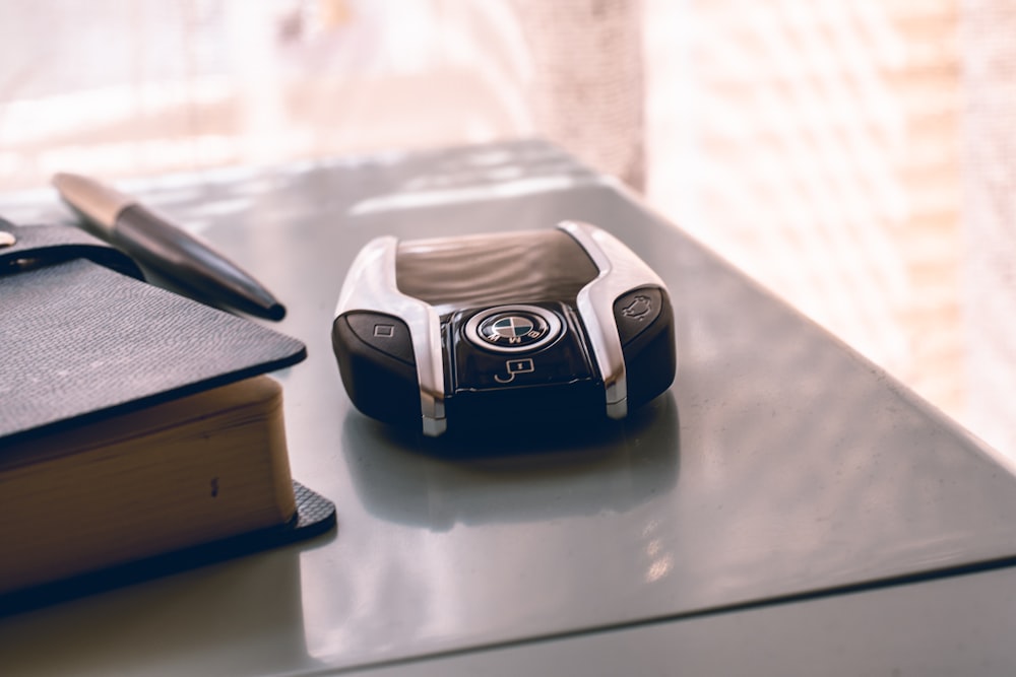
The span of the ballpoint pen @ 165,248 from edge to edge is 0.011 m.
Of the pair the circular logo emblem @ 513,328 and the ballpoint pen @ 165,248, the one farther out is the ballpoint pen.
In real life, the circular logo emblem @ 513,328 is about 0.015 m long.
